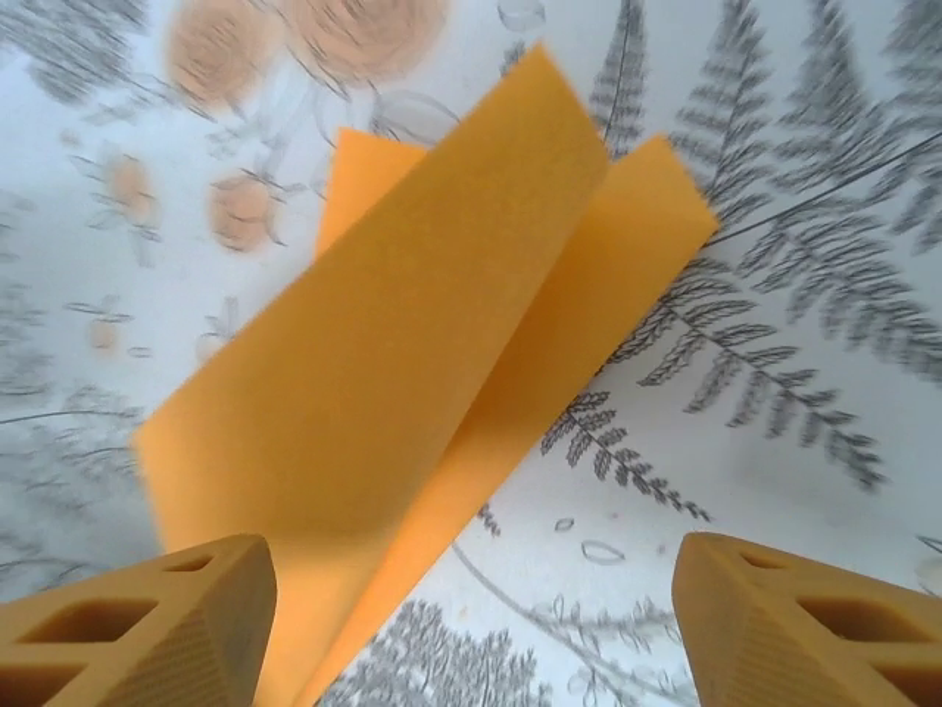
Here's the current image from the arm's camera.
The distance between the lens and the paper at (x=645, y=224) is 11 cm.
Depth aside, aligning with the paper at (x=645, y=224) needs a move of 3 cm to the right and 5 cm up.
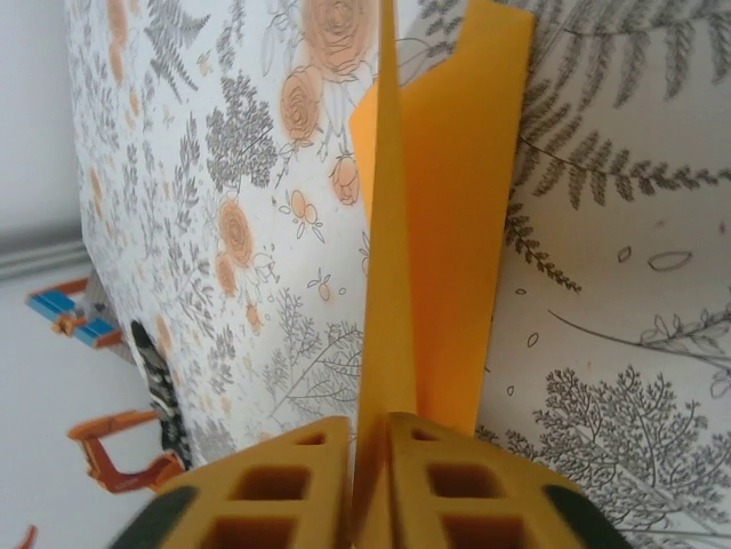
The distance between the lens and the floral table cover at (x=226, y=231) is 28 cm.
